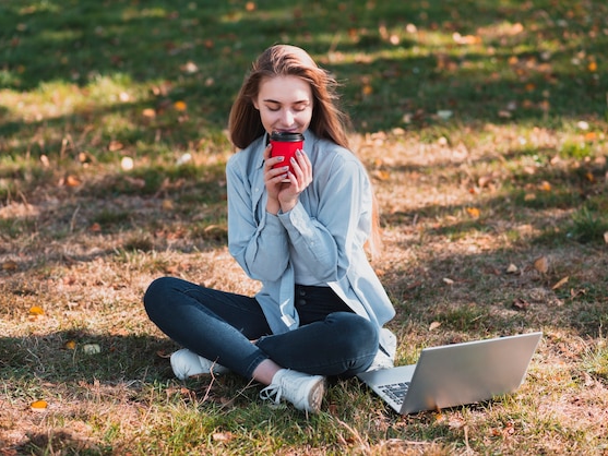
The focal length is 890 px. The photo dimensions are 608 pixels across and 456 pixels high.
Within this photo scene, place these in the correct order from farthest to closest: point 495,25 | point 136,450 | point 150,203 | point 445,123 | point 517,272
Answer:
1. point 495,25
2. point 445,123
3. point 150,203
4. point 517,272
5. point 136,450

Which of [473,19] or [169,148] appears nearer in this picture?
[169,148]

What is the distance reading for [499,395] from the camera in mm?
2873

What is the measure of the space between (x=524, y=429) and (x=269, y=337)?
2.84 feet

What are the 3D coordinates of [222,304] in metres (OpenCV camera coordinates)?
(-0.29, 0.27, 3.17)

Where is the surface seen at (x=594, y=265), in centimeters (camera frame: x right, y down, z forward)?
(131, 17, 404)

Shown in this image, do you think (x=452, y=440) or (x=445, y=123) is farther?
(x=445, y=123)

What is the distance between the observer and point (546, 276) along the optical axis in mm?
3954

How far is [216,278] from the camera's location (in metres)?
3.98

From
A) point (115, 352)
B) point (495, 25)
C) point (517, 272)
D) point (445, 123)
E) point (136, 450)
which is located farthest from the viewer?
point (495, 25)

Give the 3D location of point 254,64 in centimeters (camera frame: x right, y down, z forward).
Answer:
(-17, -55, 303)

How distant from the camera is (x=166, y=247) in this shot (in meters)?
4.34

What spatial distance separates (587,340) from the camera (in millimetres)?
3370

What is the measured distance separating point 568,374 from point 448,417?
0.56m

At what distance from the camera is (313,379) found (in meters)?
2.77

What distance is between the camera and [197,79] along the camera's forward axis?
270 inches

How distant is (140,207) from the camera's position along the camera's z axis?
4.90 metres

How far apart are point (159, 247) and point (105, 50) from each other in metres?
3.72

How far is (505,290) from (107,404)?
6.06ft

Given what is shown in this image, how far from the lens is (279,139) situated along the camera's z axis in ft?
9.03

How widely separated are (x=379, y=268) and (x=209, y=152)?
6.09 ft

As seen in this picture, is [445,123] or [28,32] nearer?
[445,123]

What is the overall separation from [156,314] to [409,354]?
0.92 m
